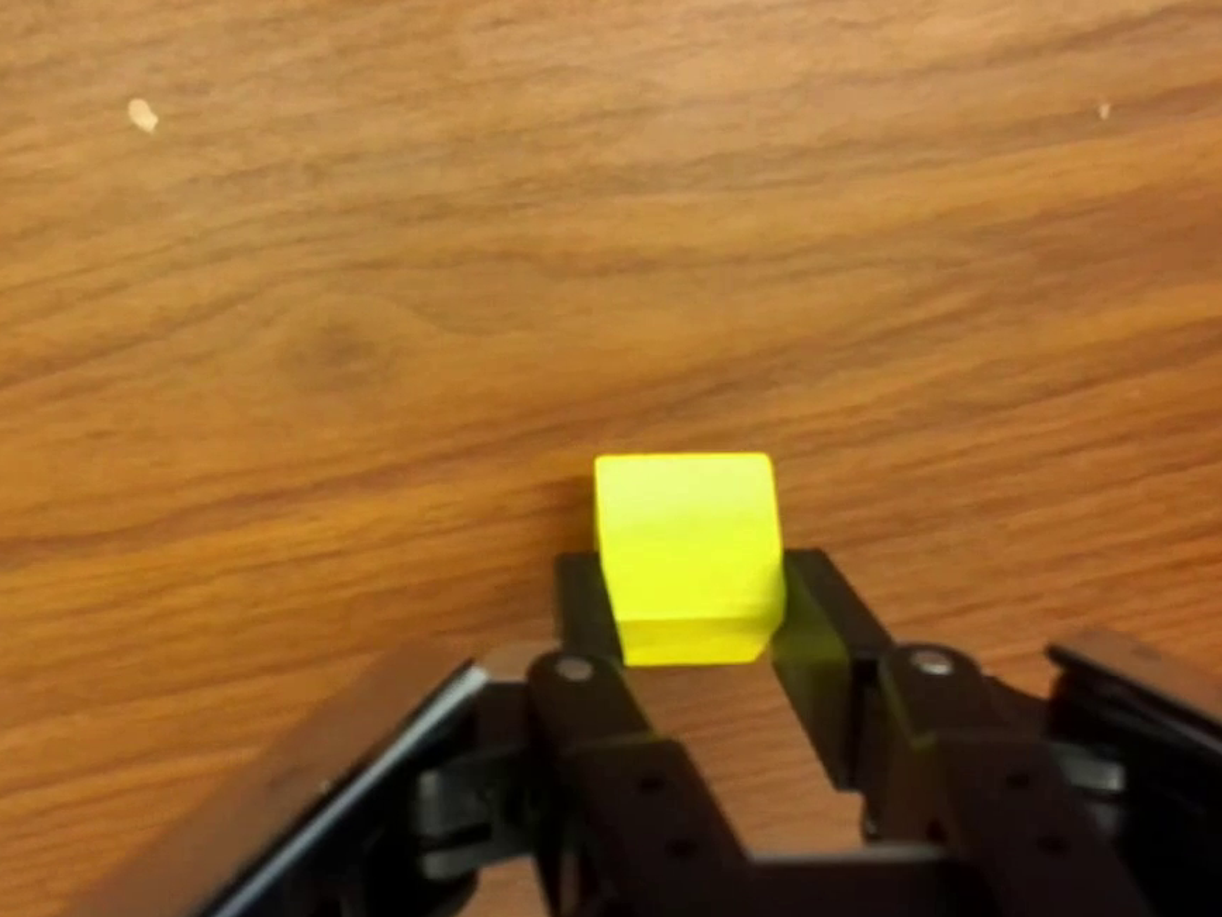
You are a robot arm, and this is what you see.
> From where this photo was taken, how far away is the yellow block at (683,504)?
16.6cm
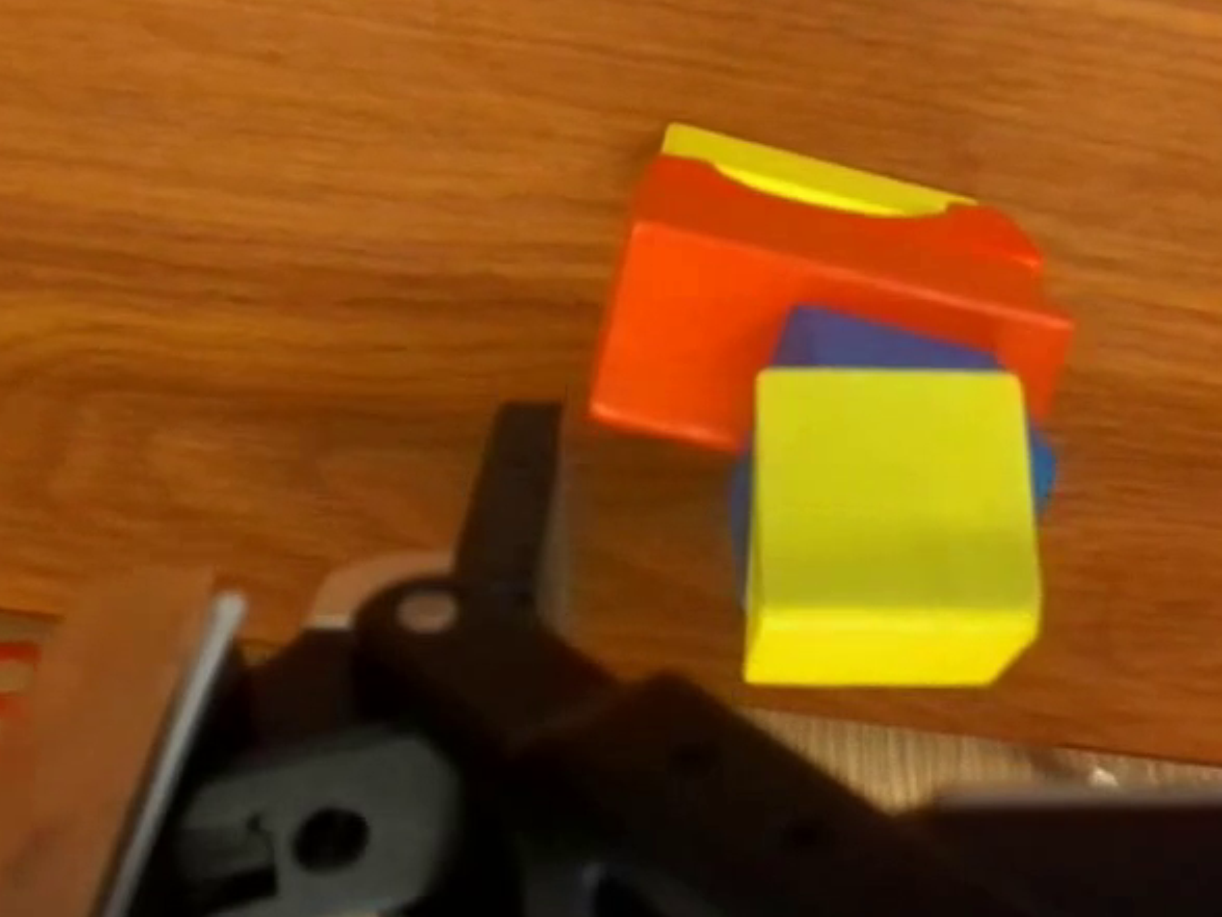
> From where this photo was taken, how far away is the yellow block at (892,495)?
18.6cm
